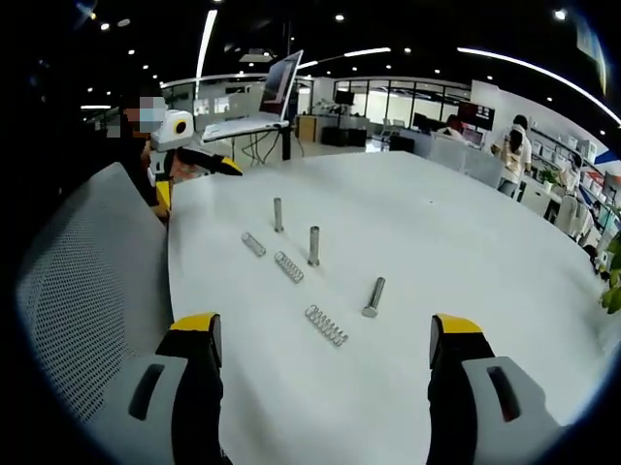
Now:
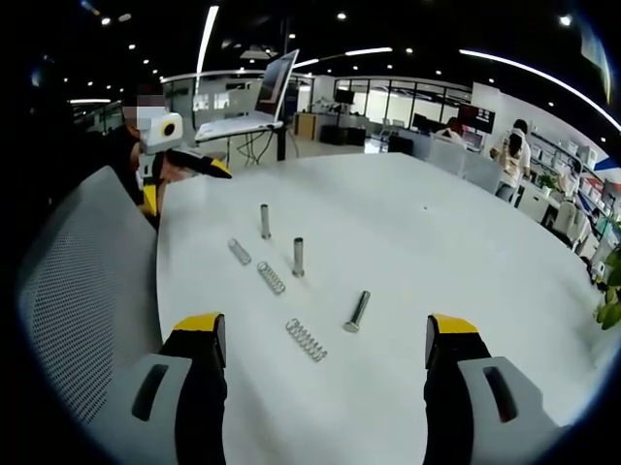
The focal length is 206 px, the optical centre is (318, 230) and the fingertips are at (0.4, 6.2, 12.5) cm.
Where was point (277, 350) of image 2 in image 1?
[297, 336]
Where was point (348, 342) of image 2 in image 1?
[368, 326]
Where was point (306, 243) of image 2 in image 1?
[319, 235]
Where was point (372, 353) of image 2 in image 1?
[390, 338]
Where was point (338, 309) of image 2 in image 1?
[355, 295]
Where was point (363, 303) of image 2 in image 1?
[379, 288]
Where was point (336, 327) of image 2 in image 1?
[354, 312]
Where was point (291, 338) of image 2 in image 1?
[311, 324]
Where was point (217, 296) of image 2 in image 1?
[232, 289]
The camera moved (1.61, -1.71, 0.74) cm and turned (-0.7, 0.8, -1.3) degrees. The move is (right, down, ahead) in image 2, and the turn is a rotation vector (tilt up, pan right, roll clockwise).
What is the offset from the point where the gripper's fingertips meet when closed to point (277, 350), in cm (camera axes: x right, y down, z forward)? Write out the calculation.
Same point in image 1: (297, 336)
Lens distortion: too large to triangulate
Estimated depth ~ 18.3 cm
Right of the camera ~ -4.3 cm
Down from the camera ~ 12.4 cm
Offset = (right, down, depth) - fingertips = (-4.3, 12.4, 18.3) - (0.4, 6.2, 12.5) = (-4.7, 6.2, 5.8) cm
Between the fingers? no
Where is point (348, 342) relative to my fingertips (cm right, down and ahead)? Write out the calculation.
Same point in image 1: (368, 326)
Lens distortion: too large to triangulate
Estimated depth ~ 19.6 cm
Right of the camera ~ 3.3 cm
Down from the camera ~ 12.1 cm
Offset = (right, down, depth) - fingertips = (3.3, 12.1, 19.6) - (0.4, 6.2, 12.5) = (2.9, 5.9, 7.1) cm
Between the fingers? no
